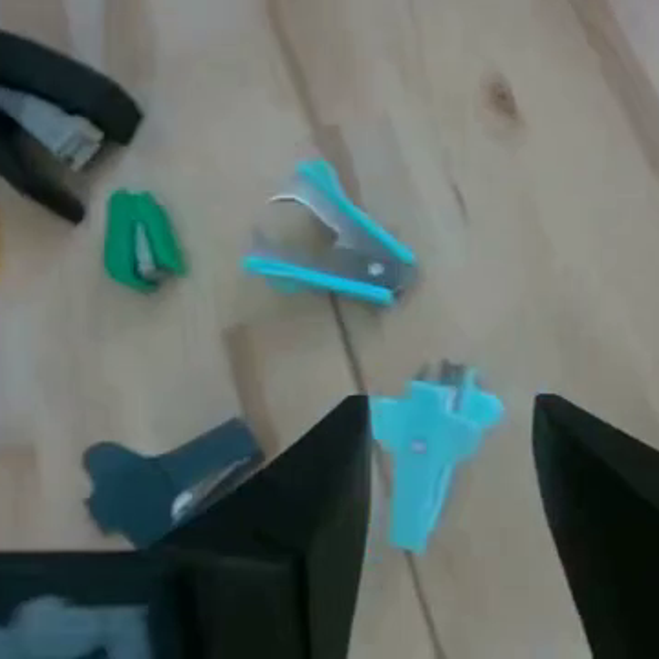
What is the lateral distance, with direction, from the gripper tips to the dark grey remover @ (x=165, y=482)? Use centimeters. 8.2 centimeters to the left.
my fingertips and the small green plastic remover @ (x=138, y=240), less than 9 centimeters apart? No.
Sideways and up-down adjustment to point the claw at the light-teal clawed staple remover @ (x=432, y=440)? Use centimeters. Needs 0.4 centimeters to the left and 2.8 centimeters down to point at the light-teal clawed staple remover @ (x=432, y=440).
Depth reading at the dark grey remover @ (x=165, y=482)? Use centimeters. I'd estimate 17.6 centimeters.
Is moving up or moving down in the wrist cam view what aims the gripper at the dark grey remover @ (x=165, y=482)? Down, as the camera sees it.
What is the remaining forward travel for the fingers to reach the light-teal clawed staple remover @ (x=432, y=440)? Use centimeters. 4.4 centimeters ahead.
